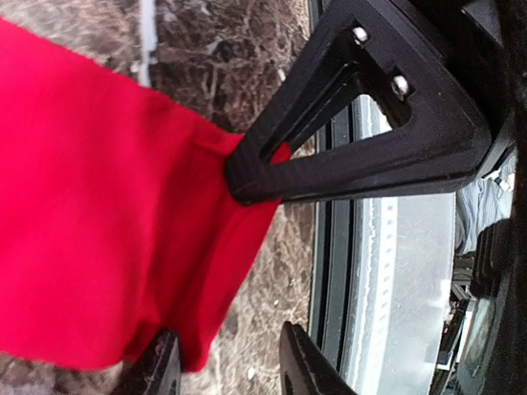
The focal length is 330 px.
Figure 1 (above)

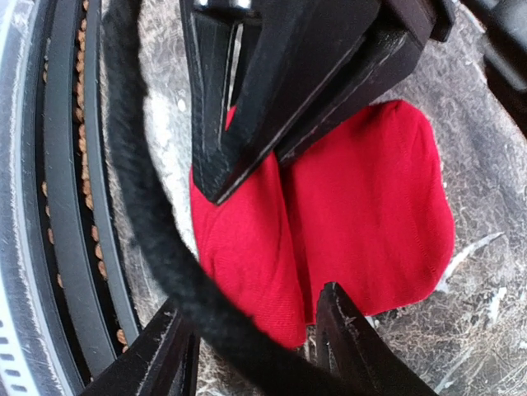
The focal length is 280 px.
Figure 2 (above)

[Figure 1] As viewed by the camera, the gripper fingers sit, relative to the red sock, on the right.
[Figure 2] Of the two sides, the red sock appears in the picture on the right.
